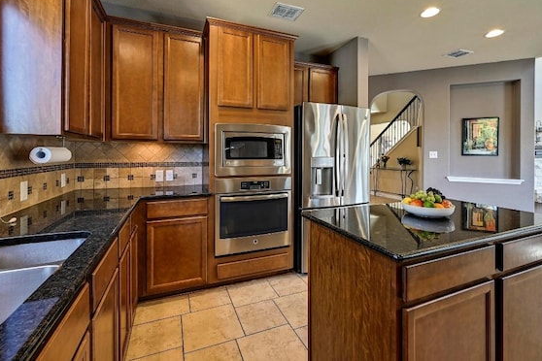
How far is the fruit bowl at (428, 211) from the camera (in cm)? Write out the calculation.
Edges: (403, 209), (454, 210)
Physical span ≈ 29.1 cm
Span in the image = √((454 − 403)² + (210 − 209)²) = 51 px
Focal length ≈ 270 px
Depth = focal length × physical span / span in the image = 270 × 29.1 / 51 = 154.1 cm
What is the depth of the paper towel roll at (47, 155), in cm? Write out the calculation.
Edges: (29, 155), (72, 155)
Physical span ≈ 28.3 cm
Span in the image = 72 − 29 = 43 px
Depth = focal length × physical span / span in the image = 270 × 28.3 / 43 = 177.7 cm
